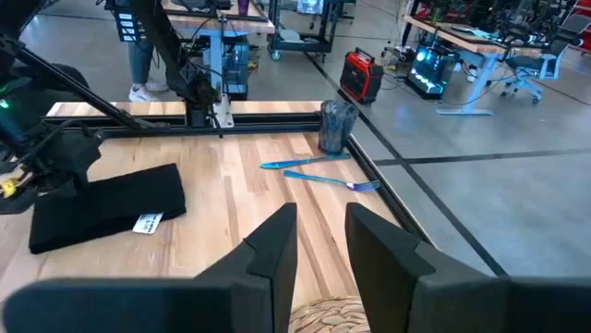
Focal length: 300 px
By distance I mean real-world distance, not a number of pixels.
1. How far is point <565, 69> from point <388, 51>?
133.1 in.
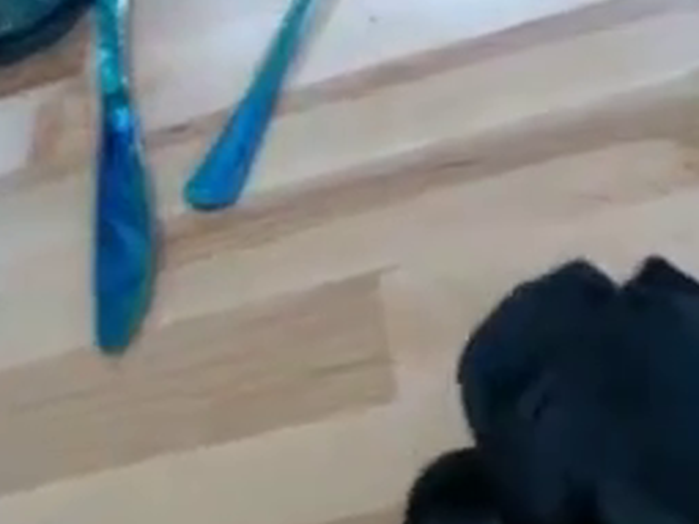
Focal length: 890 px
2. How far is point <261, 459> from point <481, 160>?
4.3 in.
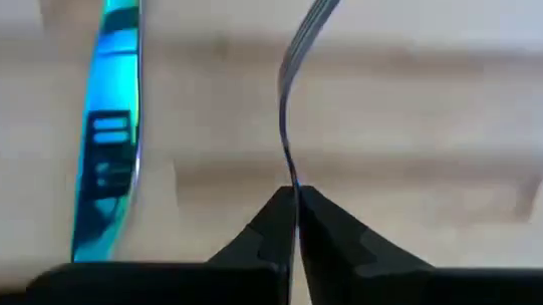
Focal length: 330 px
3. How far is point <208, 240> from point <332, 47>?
3.8 in.
